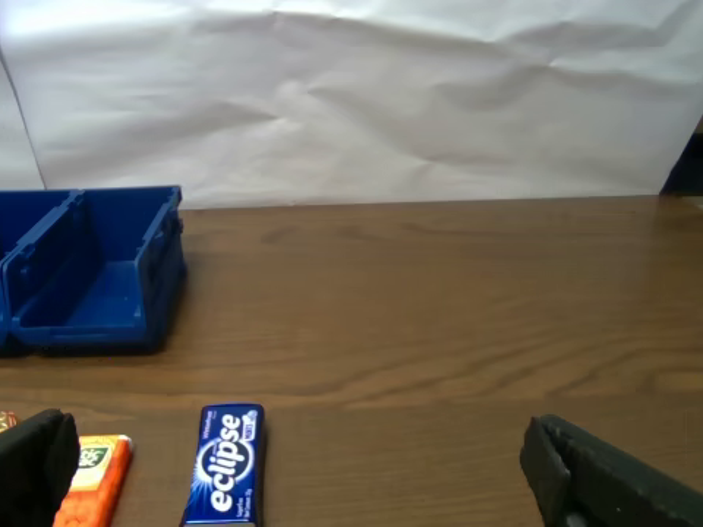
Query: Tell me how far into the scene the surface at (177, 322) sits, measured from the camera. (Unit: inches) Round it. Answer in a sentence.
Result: I'd say 16 inches.
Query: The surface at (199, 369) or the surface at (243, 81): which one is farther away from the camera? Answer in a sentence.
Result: The surface at (243, 81) is more distant.
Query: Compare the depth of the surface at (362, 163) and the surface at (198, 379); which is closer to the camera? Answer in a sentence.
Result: The surface at (198, 379) is the nearer one.
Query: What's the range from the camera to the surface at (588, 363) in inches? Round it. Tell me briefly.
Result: Estimated at 15 inches.
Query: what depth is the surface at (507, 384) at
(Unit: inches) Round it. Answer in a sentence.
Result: It's roughly 14 inches from the lens.
